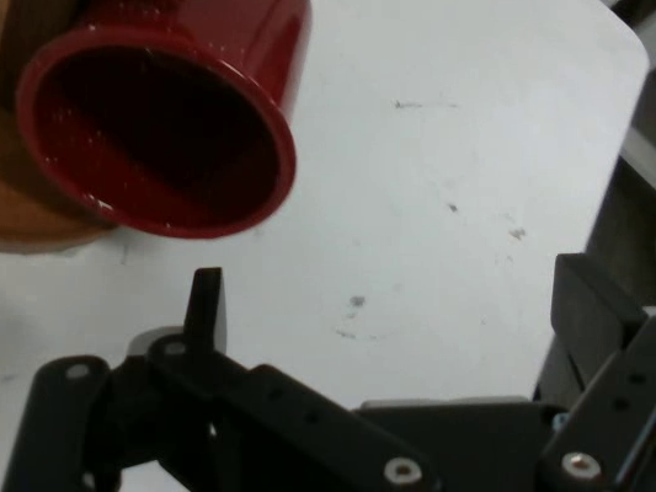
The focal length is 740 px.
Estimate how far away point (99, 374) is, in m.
0.128
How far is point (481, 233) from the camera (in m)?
0.451
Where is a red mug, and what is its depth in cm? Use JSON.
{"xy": [154, 110], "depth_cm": 33.4}
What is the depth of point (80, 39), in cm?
23.3
